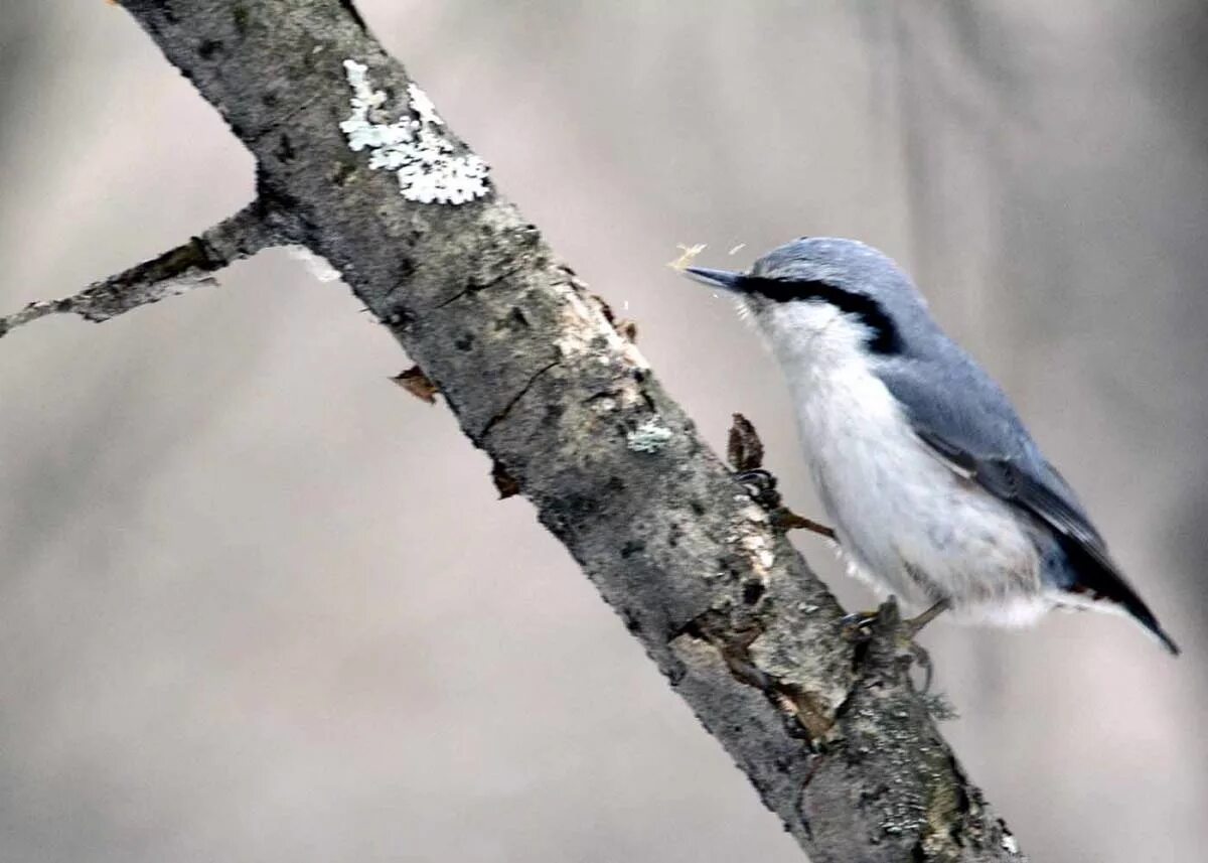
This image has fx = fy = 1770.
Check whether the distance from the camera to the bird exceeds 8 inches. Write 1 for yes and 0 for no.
1
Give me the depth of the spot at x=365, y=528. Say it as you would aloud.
eighteen inches
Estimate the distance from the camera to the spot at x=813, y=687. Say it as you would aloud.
eleven inches
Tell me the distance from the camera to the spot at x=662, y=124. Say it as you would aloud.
eighteen inches
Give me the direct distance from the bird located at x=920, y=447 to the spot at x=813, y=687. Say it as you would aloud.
three inches
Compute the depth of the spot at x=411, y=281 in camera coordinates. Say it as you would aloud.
eleven inches
